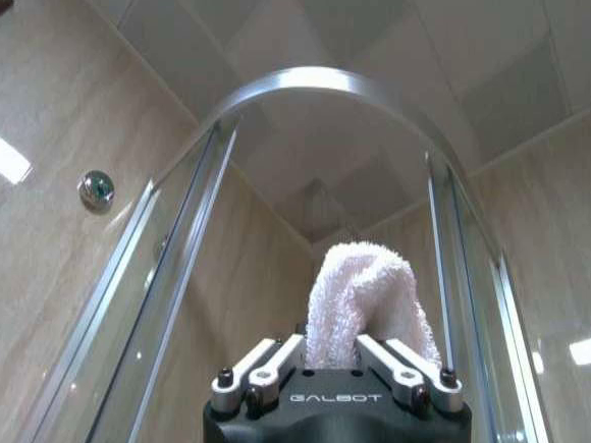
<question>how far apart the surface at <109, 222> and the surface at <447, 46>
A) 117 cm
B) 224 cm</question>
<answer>A</answer>
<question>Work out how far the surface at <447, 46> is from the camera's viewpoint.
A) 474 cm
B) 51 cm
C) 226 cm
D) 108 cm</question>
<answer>D</answer>
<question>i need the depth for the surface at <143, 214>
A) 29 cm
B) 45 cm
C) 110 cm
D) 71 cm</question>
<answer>C</answer>
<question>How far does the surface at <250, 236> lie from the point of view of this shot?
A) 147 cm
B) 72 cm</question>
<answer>A</answer>
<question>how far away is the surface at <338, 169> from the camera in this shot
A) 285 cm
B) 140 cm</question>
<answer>B</answer>
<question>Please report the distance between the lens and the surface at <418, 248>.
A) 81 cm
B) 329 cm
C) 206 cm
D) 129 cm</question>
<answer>D</answer>
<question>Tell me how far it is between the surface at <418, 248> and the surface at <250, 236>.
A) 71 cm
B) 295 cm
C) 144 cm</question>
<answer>A</answer>
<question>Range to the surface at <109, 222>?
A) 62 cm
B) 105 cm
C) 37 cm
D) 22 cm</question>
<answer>B</answer>
